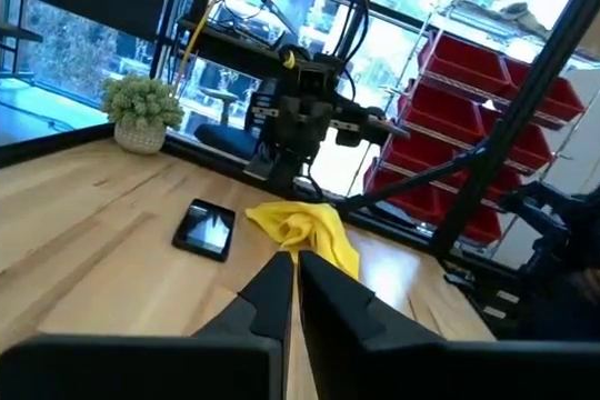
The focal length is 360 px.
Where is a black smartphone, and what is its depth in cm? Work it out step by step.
Pixel: (202, 235)
Opposite edges: (181, 221), (232, 238)
Apparent size = √((232 − 181)² + (238 − 221)²) = 54 px
Physical size ≈ 7.8 cm
Distance from the camera = focal length × physical size ÷ apparent size = 360 × 7.8 ÷ 54 = 52.0 cm
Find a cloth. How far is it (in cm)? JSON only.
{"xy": [301, 223], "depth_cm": 56.6}
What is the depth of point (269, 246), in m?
0.587
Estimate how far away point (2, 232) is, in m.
0.391
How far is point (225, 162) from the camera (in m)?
0.839
